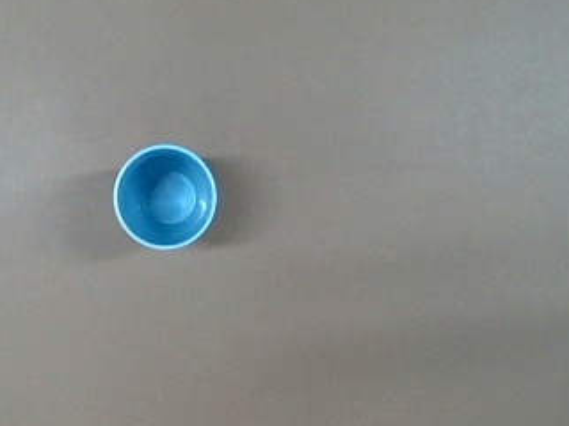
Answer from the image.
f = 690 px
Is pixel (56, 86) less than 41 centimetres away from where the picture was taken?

no

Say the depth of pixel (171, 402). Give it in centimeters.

62.0 centimetres

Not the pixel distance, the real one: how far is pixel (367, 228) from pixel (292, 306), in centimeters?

9.8 centimetres

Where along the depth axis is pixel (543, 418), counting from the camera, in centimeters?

67.1 centimetres

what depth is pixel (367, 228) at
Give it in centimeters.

64.4 centimetres

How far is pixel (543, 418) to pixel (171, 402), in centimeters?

35.1 centimetres

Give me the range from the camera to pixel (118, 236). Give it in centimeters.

61.1 centimetres

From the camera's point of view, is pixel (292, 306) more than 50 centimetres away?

yes

